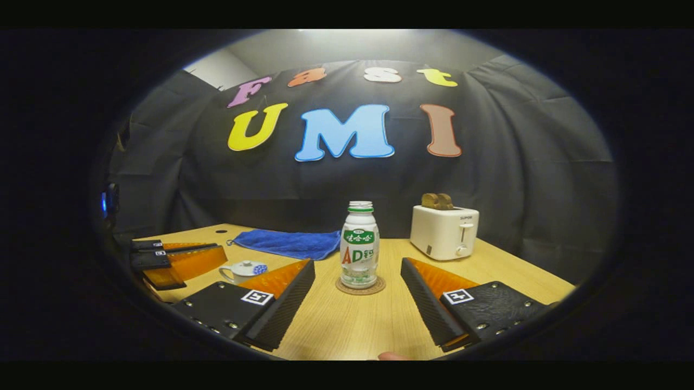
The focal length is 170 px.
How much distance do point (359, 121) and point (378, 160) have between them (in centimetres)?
19.0

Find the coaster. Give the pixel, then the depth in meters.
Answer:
[361,291], 0.261 meters

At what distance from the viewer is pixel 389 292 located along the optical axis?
25.8 cm

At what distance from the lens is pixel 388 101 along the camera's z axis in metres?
0.489

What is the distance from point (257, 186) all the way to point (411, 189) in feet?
2.050

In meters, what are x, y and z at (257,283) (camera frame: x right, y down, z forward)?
(-0.063, 0.060, 0.089)

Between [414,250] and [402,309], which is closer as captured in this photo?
[402,309]

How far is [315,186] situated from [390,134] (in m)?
0.351

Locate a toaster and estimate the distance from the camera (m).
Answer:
(443, 232), 0.346 m

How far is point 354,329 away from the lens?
161 millimetres

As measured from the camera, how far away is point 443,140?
48.5 cm

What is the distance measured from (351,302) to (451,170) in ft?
1.903

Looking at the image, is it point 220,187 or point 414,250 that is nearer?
point 414,250

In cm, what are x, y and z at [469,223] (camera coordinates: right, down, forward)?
(32.1, 4.6, 33.7)

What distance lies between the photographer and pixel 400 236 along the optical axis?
0.578 metres

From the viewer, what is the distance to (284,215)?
631mm

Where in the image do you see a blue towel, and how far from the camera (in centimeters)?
(290, 243), 43.3 centimeters

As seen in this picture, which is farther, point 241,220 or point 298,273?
point 241,220

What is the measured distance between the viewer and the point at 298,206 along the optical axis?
2.014 ft

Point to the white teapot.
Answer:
(242,270)

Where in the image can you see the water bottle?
(359, 244)

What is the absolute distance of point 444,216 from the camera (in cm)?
34.3
